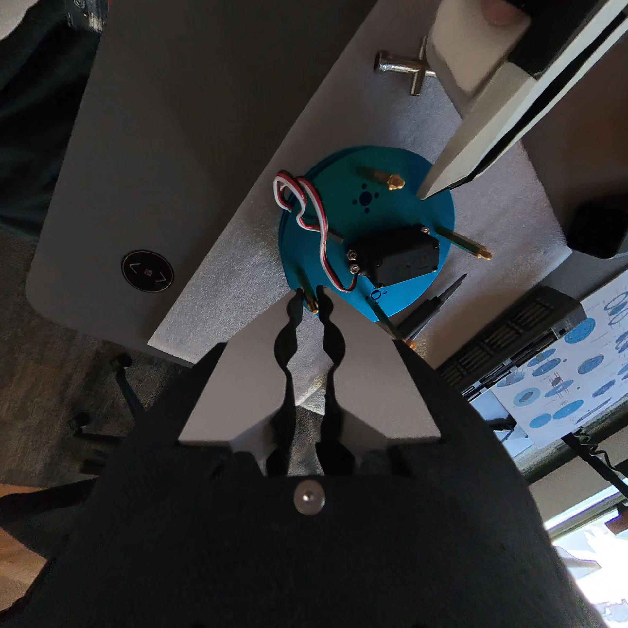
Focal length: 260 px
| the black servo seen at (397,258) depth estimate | 149 millimetres |
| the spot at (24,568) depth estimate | 1699 millimetres |
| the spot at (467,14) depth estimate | 113 millimetres |
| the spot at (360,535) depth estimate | 45 millimetres |
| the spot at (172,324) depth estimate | 222 millimetres |
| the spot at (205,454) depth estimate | 62 millimetres |
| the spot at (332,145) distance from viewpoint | 177 millimetres |
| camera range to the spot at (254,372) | 83 millimetres |
